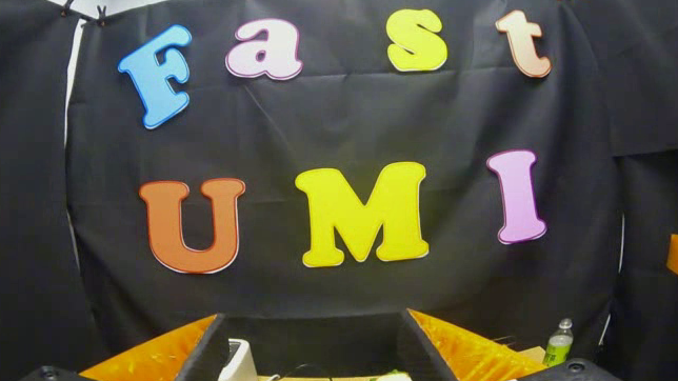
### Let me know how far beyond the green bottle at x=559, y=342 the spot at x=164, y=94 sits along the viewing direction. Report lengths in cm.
Around 31.3 cm

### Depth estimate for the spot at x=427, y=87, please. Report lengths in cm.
Around 86.1 cm

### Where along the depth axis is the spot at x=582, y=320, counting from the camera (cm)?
Around 72.0 cm

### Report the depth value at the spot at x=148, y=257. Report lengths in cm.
Around 80.7 cm

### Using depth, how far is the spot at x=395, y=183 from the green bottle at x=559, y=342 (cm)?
Around 59.9 cm

